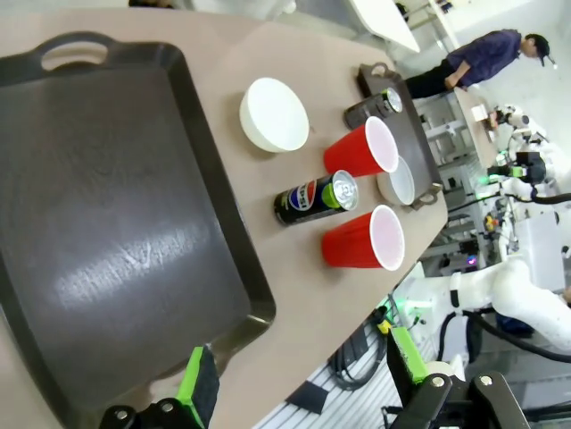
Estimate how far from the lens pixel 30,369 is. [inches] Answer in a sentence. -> Measured from the camera, pixel 30,369 is 8.3 inches away.
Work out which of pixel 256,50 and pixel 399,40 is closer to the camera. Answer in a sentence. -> Checking pixel 256,50 against pixel 399,40, the one with less depth is pixel 256,50.
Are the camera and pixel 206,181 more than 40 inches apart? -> No.
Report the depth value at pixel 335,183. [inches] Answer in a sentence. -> As far as I can tell, pixel 335,183 is 15.5 inches from the camera.
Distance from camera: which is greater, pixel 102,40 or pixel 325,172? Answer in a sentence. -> Comparing pixel 325,172 and pixel 102,40, the more distant object is pixel 325,172.
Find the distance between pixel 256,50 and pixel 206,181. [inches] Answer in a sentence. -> The real-world distance between pixel 256,50 and pixel 206,181 is approximately 11.1 inches.
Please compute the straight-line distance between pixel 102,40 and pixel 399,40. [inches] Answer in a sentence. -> The segment joining pixel 102,40 and pixel 399,40 has a length of 53.3 inches.
